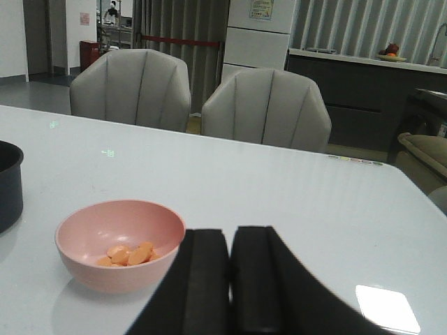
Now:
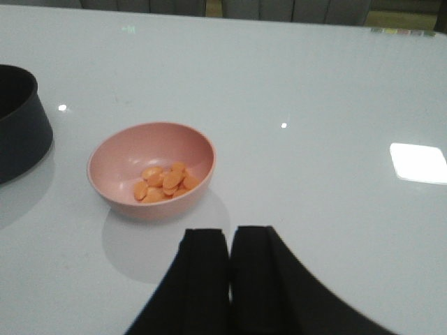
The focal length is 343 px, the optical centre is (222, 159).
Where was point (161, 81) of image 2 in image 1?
[139, 176]
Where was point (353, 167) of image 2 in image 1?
[317, 262]
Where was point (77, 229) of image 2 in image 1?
[27, 301]
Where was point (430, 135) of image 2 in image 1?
[385, 241]
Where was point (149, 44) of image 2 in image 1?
[131, 147]
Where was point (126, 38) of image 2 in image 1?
[111, 140]
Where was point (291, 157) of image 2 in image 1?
hidden
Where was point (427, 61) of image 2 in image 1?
[377, 183]
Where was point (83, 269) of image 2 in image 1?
out of view
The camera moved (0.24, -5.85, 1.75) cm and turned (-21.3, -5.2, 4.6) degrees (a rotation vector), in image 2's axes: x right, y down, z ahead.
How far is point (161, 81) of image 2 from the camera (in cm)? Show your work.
Same point in image 1: (139, 176)
Lens distortion: small
With the camera's turn undone = (139, 176) rotated by (21.3, 5.2, -4.6) degrees = (165, 51)
Parallax in y = 51 - 81 = -30 px
Pixels from centre = 51 - 159 = -108 px
Depth = (focal length · move down - pixels from centre · move ahead) / parallax = (343 · (-5.85) - (-108) · 1.75) / (-30) = (-2006.55 - (-189)) / (-30) = -1817.55 / (-30) = 60.6 cm
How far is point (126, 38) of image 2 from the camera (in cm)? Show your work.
Same point in image 1: (111, 140)
Lens distortion: small
With the camera's turn undone = (111, 140) rotated by (21.3, 5.2, -4.6) degrees = (130, 14)
Parallax in y = 14 - 38 = -24 px
Pixels from centre = 14 - 159 = -145 px
Depth = (focal length · move down - pixels from centre · move ahead) / parallax = (343 · (-5.85) - (-145) · 1.75) / (-24) = (-2006.55 - (-253.75)) / (-24) = -1752.8 / (-24) = 73.0 cm
